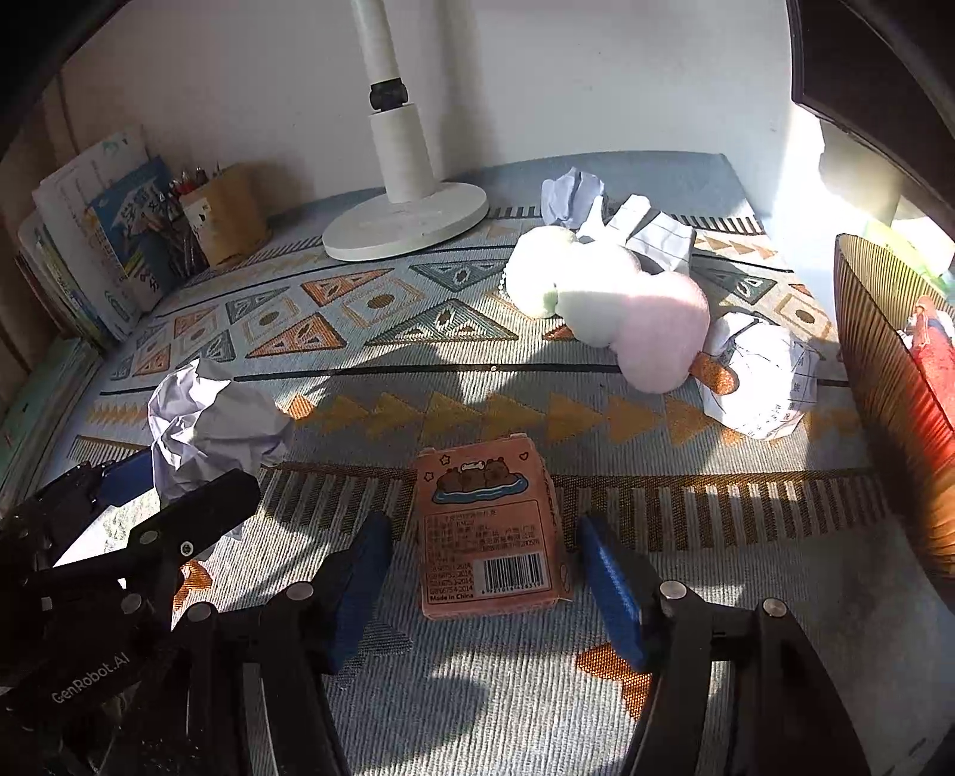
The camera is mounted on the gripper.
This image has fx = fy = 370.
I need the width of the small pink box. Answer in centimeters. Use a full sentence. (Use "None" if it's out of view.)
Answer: A gripper closing on the small pink box needs an opening of about 4.4 cm.
